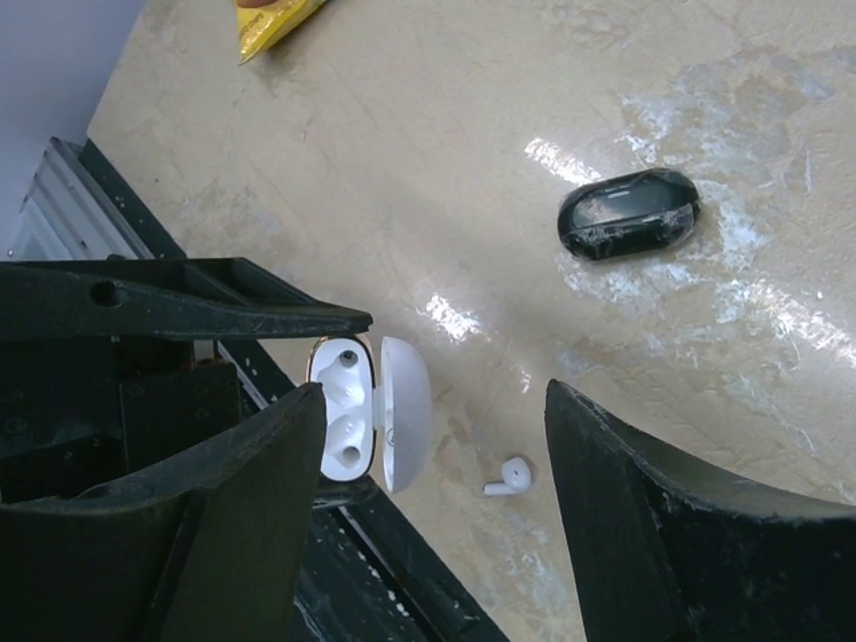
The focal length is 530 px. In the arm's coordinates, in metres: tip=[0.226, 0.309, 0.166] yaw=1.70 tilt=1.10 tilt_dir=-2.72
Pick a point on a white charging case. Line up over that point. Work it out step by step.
White charging case: pixel (393, 408)
Going straight down, the gripper lands at: (577, 397)
Gap right in the picture ≈ -0.021 m
Gap up in the picture ≈ -0.004 m
Picture right, in the arm's axes = (cos(yaw), sin(yaw)) = (cos(1.70), sin(1.70)) = (-0.129, 0.992)
Picture up, in the arm's axes = (-sin(yaw), cos(yaw)) = (-0.992, -0.129)
Move = gap right * picture right + gap up * picture up = -0.021 * (-0.129, 0.992) + (-0.004) * (-0.992, -0.129) = (0.007, -0.020) m
Target = tip + move = (0.226, 0.309) + (0.007, -0.020) = (0.233, 0.289) m
Length of the move = sqrt(0.007^2 + (-0.020)^2) = 0.021 m
Already lined up (within 0.02 m)? 0.021 >= 0.02, so no
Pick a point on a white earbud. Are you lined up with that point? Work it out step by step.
White earbud: pixel (515, 482)
Going straight down, the gripper lands at: (577, 397)
Gap right in the picture ≈ -0.032 m
Gap up in the picture ≈ -0.045 m
Picture right, in the arm's axes = (cos(yaw), sin(yaw)) = (cos(1.70), sin(1.70)) = (-0.129, 0.992)
Picture up, in the arm's axes = (-sin(yaw), cos(yaw)) = (-0.992, -0.129)
Move = gap right * picture right + gap up * picture up = -0.032 * (-0.129, 0.992) + (-0.045) * (-0.992, -0.129) = (0.049, -0.026) m
Target = tip + move = (0.226, 0.309) + (0.049, -0.026) = (0.275, 0.283) m
Length of the move = sqrt(0.049^2 + (-0.026)^2) = 0.055 m
Lined up (within 0.02 m)? 0.055 >= 0.02, so no
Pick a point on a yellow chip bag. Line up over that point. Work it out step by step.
Yellow chip bag: pixel (262, 26)
Going straight down, the gripper lands at: (577, 397)
Gap right in the picture ≈ -0.208 m
Gap up in the picture ≈ 0.272 m
Picture right, in the arm's axes = (cos(yaw), sin(yaw)) = (cos(1.70), sin(1.70)) = (-0.129, 0.992)
Picture up, in the arm's axes = (-sin(yaw), cos(yaw)) = (-0.992, -0.129)
Move = gap right * picture right + gap up * picture up = -0.208 * (-0.129, 0.992) + 0.272 * (-0.992, -0.129) = (-0.243, -0.241) m
Target = tip + move = (0.226, 0.309) + (-0.243, -0.241) = (-0.017, 0.068) m
Length of the move = sqrt((-0.243)^2 + (-0.241)^2) = 0.342 m
Already lined up (within 0.02 m)? 0.342 >= 0.02, so no
